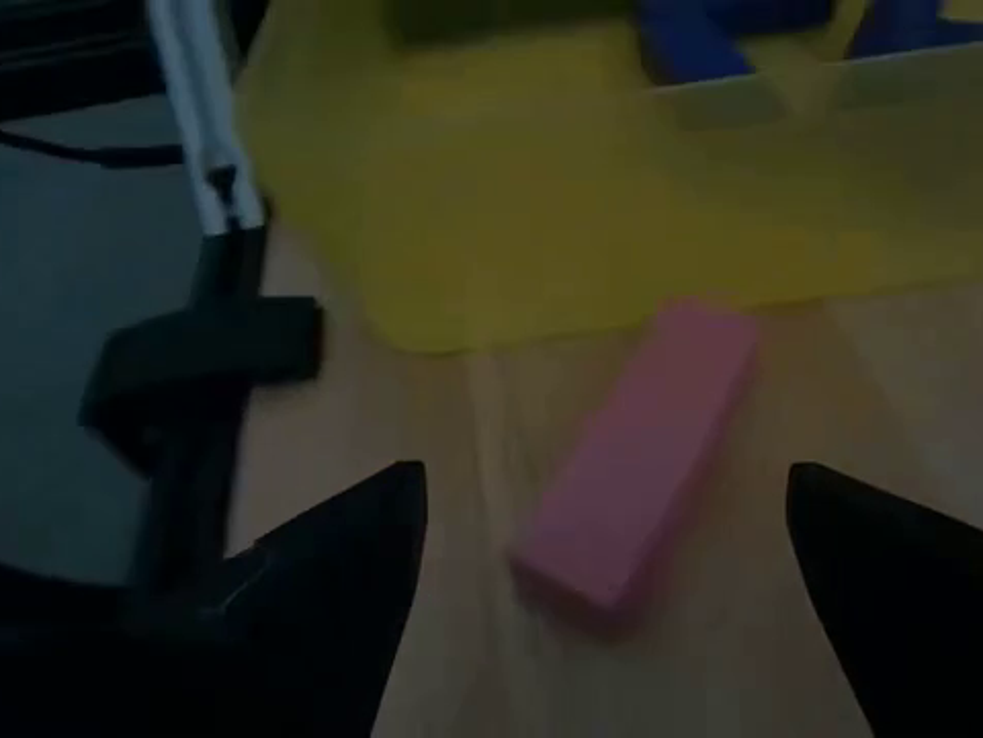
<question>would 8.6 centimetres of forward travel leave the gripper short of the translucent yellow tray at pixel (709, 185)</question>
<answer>no</answer>
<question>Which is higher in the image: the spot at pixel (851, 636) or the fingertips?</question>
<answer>the fingertips</answer>
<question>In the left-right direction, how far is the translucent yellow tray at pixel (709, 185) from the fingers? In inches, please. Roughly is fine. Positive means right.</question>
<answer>1</answer>
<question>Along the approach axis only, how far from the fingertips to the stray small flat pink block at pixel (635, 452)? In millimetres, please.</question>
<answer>28</answer>
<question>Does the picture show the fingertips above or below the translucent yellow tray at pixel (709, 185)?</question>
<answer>below</answer>
